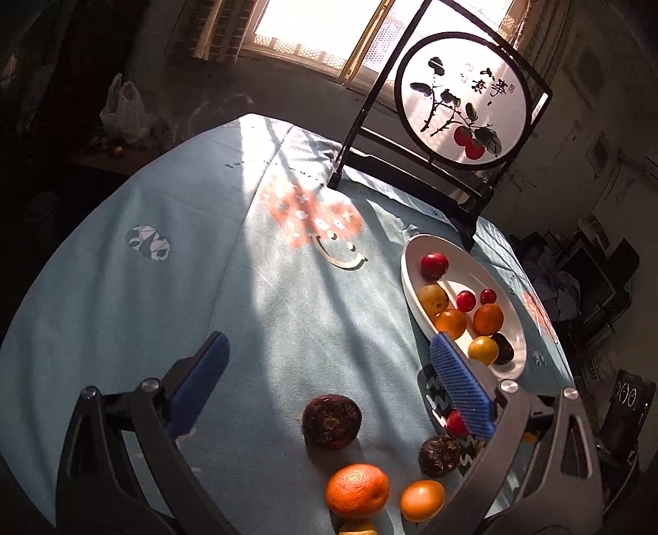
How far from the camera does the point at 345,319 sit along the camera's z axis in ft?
0.785

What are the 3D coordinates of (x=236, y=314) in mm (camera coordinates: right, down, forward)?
(-75, 43, 194)

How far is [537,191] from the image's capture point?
3.518 feet

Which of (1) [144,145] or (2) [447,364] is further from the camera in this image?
(1) [144,145]

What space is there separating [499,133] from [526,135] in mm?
69

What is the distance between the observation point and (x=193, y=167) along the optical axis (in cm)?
28.3

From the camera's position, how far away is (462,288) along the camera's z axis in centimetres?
37.1

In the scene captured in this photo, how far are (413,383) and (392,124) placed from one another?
1.038 meters

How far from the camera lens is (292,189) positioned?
1.146 feet

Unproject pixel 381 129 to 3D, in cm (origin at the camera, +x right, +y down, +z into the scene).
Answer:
(22.8, -56.4, 97.1)

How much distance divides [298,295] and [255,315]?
49mm

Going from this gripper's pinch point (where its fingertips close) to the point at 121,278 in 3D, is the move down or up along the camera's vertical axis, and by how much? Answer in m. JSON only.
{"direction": "up", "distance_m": 0.020}

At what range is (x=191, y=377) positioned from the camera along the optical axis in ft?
0.237

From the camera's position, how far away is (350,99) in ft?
2.926

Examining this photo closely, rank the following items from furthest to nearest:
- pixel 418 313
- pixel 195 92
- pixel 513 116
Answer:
pixel 195 92 → pixel 513 116 → pixel 418 313

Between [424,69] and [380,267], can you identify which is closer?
[380,267]

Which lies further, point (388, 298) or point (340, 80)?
point (340, 80)

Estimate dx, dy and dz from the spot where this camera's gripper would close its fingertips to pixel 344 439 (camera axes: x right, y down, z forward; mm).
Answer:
(11, 89, 13)

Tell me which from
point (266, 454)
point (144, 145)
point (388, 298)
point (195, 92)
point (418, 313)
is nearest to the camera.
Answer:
point (266, 454)

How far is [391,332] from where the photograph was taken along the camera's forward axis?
253 mm

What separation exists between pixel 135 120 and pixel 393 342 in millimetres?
1092

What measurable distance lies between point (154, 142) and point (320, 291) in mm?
1039

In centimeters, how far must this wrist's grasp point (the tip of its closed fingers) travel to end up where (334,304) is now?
11.6

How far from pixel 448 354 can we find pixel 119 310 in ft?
0.713

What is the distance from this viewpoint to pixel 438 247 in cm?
39.4

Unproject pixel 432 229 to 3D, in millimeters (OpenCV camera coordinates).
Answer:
(208, -63, 480)

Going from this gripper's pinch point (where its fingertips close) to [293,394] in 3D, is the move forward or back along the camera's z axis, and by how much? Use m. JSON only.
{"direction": "forward", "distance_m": 0.038}
